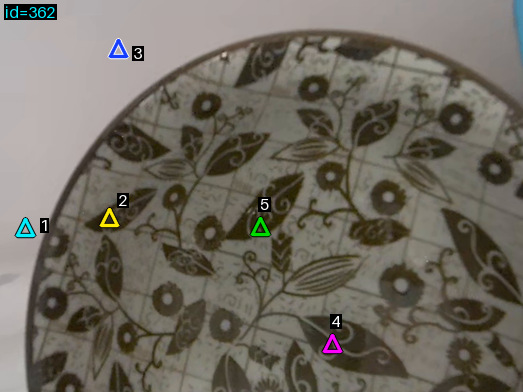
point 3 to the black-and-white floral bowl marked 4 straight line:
4.3 inches.
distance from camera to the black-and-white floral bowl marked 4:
6.0 inches.
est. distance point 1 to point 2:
2.4 inches.
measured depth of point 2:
4.9 inches.
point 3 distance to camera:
7.0 inches.
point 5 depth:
6.1 inches.
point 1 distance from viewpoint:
6.6 inches.
